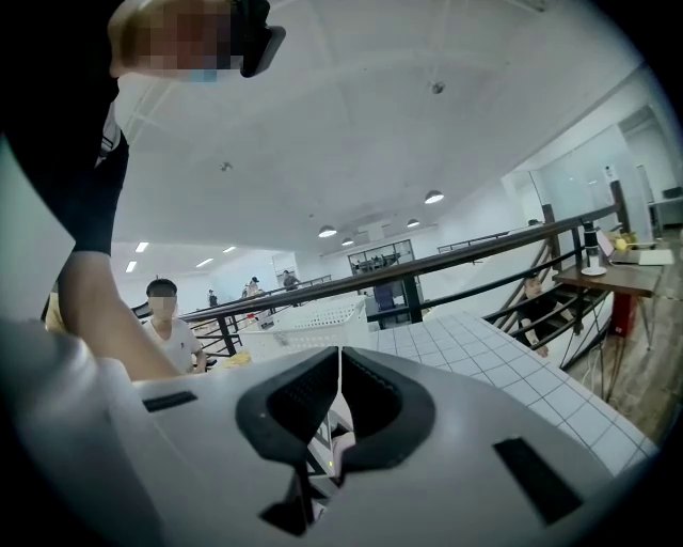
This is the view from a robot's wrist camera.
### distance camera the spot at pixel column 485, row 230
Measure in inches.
That's 145.0 in.

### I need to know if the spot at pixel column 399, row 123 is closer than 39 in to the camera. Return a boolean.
false

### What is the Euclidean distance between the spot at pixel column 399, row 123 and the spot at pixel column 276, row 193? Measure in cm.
I get 327.9 cm.

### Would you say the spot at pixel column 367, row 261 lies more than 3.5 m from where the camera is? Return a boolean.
true

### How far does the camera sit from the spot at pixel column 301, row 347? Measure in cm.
The spot at pixel column 301, row 347 sits about 35.7 cm away.

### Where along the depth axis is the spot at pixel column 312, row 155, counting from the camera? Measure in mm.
I'd say 2959 mm.

